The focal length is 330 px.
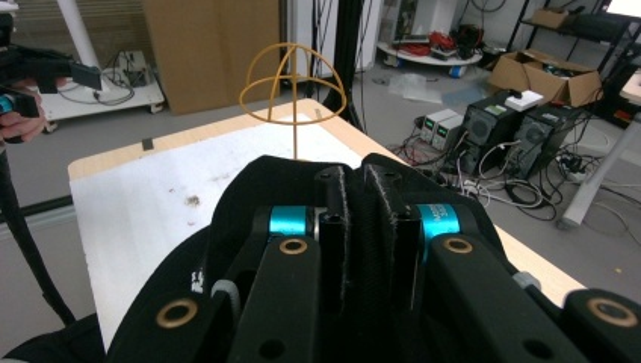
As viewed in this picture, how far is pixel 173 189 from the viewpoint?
58.6 centimetres

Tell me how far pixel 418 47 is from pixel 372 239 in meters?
3.114

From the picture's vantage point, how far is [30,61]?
377 mm

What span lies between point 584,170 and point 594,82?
89.9 cm

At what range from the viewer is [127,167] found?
0.630 meters

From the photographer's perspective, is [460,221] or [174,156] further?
[174,156]

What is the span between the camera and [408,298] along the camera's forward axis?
81mm

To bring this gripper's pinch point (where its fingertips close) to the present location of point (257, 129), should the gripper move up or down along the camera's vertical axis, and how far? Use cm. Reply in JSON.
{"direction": "up", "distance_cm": 12.6}

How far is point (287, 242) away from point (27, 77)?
1.595ft

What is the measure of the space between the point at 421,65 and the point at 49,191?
2857mm

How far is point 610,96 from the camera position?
227.2cm

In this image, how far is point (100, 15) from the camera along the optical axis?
2.105m

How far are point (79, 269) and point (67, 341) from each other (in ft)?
2.856

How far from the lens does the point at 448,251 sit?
0.067 m

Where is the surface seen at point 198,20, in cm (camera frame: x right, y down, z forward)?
(-66.9, -88.3, 179.9)

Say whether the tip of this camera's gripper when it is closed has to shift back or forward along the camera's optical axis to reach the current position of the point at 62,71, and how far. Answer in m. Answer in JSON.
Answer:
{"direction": "forward", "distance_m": 0.289}

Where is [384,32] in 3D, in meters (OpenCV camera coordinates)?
(0.574, -1.326, 2.927)

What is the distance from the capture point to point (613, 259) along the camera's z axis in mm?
1349

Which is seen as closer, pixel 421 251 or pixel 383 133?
pixel 421 251

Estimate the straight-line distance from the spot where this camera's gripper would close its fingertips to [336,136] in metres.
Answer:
0.672

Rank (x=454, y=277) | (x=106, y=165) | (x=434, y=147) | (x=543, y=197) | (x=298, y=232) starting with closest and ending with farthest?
(x=454, y=277)
(x=298, y=232)
(x=106, y=165)
(x=543, y=197)
(x=434, y=147)

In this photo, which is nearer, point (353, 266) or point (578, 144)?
point (353, 266)

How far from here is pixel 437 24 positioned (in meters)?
2.890

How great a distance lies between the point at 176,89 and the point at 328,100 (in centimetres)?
95.9

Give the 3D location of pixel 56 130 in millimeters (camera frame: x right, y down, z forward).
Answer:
(-1476, -280, 1824)

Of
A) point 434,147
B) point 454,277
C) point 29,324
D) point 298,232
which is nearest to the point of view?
point 454,277

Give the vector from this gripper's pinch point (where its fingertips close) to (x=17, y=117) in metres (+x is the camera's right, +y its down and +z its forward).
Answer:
(-0.364, -0.081, 0.271)
